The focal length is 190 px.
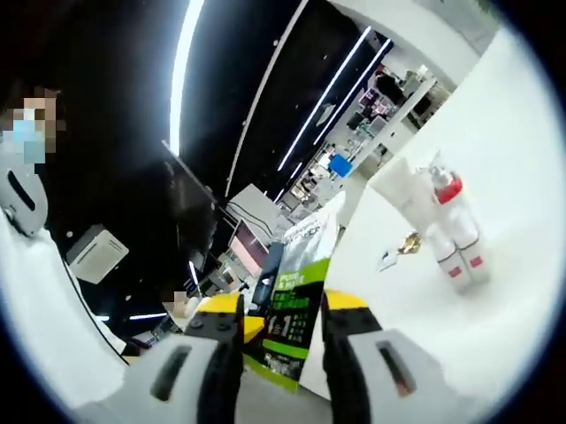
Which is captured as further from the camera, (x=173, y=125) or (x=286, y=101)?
(x=286, y=101)

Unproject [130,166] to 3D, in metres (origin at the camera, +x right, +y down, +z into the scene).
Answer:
(-1.885, -0.556, 1.702)

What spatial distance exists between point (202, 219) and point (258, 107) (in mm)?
3063

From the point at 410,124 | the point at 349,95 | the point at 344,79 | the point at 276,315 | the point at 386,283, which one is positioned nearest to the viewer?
the point at 276,315

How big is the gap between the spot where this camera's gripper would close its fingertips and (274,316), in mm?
36

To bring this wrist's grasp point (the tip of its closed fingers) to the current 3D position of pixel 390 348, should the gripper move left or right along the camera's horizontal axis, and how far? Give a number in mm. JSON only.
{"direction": "right", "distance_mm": 30}

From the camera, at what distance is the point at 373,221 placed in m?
0.609

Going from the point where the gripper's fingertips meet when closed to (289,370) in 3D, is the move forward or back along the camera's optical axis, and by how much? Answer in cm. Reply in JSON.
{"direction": "back", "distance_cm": 3.1}

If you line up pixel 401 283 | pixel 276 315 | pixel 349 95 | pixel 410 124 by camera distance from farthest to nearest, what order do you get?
pixel 349 95, pixel 410 124, pixel 401 283, pixel 276 315

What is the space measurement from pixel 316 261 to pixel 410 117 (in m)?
3.149

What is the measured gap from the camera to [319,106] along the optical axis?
440.8 cm

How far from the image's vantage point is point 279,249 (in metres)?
0.188

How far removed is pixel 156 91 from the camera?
4.218ft

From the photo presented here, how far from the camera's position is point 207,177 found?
11.667 ft

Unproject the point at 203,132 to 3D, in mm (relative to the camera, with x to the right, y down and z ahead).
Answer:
(-1186, -1208, 2483)

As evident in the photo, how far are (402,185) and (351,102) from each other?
19.302 feet

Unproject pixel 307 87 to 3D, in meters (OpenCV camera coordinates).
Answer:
(0.572, -2.745, 3.418)

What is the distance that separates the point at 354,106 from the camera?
14.782ft

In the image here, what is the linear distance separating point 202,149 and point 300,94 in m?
2.438

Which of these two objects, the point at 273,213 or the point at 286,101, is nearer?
the point at 286,101

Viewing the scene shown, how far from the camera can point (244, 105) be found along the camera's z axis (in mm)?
2620

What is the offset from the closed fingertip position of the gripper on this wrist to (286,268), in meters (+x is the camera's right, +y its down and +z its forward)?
(-0.007, -0.004, 0.031)

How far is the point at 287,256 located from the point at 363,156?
9.110 ft

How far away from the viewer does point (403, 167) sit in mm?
170

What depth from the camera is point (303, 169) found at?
522.3 centimetres

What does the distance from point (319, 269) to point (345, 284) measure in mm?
399

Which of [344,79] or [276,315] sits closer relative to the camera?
[276,315]
